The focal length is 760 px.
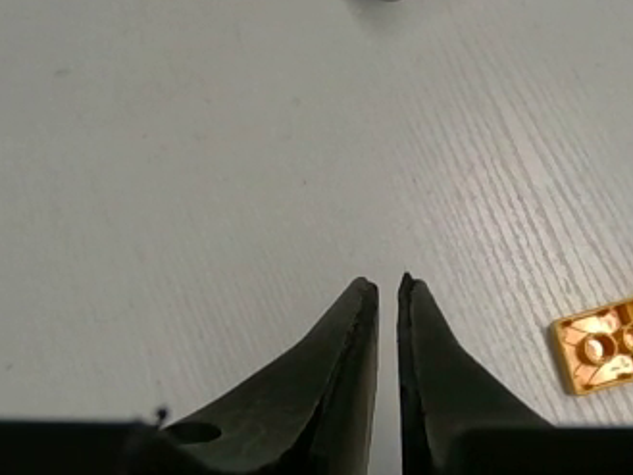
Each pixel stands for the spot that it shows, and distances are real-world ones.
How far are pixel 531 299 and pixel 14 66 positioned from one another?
11.12 inches

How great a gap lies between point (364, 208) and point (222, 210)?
67 mm

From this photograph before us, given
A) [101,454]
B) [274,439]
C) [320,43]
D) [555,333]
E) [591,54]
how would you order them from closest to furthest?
[101,454], [274,439], [555,333], [591,54], [320,43]

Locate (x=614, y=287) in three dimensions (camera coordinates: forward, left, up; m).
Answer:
(0.316, -0.130, -0.022)

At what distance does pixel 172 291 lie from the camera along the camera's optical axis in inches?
14.16

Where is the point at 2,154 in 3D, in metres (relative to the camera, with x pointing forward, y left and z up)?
(0.392, 0.153, 0.041)

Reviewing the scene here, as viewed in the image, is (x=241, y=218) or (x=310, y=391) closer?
(x=310, y=391)

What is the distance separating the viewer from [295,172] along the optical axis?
1.175 feet

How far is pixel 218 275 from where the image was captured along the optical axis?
0.36 m

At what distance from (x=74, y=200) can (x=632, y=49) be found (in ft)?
0.90

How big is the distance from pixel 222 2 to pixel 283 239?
127 millimetres

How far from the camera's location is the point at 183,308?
35.7 cm

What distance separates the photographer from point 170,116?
37.7 centimetres

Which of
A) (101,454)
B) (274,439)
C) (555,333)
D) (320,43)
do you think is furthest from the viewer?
(320,43)

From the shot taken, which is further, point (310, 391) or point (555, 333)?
point (555, 333)

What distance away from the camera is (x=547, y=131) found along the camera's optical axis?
33.6cm

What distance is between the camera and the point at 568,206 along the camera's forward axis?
1.075 feet

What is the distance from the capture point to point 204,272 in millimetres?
358

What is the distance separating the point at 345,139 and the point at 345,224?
0.134 feet

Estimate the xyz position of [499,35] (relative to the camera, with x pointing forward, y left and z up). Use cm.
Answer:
(35.0, -8.7, 9.7)

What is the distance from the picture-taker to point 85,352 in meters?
0.36

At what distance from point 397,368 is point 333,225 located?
0.25 m

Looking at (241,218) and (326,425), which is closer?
(326,425)
